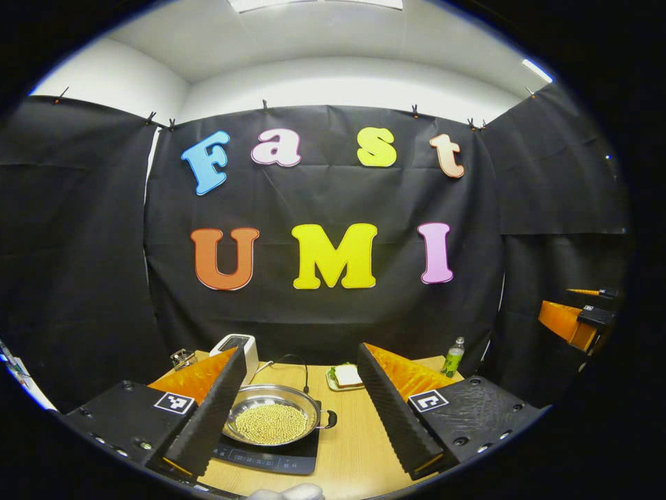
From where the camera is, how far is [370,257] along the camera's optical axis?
35.78 inches

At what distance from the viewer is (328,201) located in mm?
906

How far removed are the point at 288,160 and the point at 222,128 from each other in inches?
17.36

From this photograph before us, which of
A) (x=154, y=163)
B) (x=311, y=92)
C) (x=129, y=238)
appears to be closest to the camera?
(x=129, y=238)

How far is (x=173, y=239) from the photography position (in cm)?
81.9

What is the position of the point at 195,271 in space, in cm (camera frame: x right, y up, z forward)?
(-59.4, -10.8, 83.0)

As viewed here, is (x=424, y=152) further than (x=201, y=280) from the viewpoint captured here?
Yes

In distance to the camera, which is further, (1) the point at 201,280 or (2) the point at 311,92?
(2) the point at 311,92

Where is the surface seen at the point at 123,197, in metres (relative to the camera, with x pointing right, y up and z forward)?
(-0.880, 0.268, 0.603)

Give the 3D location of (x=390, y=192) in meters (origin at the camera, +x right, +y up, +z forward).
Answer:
(0.257, 0.285, 0.929)

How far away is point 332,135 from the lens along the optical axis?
3.030ft

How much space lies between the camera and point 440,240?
0.932 meters

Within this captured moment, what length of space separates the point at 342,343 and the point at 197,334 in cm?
66.4

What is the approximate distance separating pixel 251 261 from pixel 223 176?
46.0 cm

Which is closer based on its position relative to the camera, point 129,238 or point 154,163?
point 129,238

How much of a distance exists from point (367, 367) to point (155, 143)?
1.389 meters

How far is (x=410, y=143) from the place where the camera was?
37.62 inches

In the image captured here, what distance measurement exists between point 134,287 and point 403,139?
148.4 centimetres

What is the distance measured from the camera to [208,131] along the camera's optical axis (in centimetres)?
85.7

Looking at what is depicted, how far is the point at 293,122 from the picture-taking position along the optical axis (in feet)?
2.995

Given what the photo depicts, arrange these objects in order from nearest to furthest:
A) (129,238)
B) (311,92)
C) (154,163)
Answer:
(129,238), (154,163), (311,92)

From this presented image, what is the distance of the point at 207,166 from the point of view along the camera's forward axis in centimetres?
85.3

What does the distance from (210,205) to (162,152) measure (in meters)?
0.508
